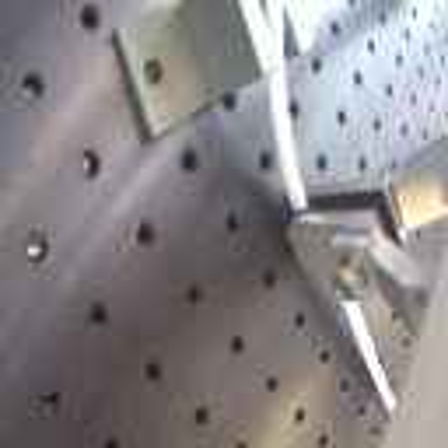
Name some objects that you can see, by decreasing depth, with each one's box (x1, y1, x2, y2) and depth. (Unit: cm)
- white plastic strip: [343, 301, 399, 413], 19.3 cm
- white cable: [266, 0, 308, 210], 14.3 cm
- metal bracket: [116, 0, 280, 136], 11.8 cm
- white plastic strip: [238, 0, 280, 74], 10.4 cm

